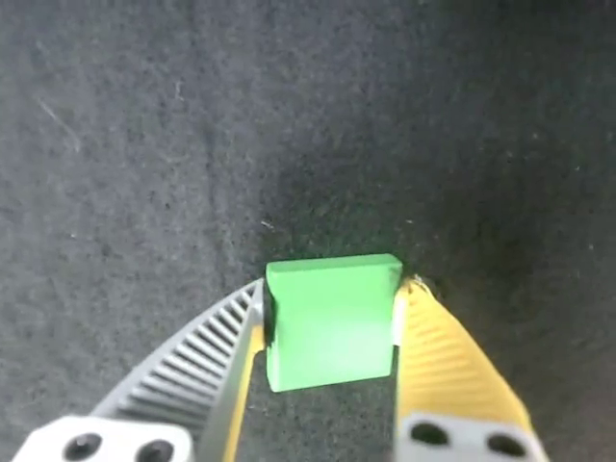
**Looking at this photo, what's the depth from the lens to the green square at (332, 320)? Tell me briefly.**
The depth of the green square at (332, 320) is 12.2cm.

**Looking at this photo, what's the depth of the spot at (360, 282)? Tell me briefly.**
The depth of the spot at (360, 282) is 12.0cm.

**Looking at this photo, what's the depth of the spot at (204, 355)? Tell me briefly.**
The depth of the spot at (204, 355) is 9.4cm.

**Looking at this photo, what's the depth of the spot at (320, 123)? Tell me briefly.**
The depth of the spot at (320, 123) is 12.8cm.

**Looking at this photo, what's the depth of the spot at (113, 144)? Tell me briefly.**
The depth of the spot at (113, 144) is 12.4cm.

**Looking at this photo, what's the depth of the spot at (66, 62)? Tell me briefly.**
The depth of the spot at (66, 62) is 11.7cm.

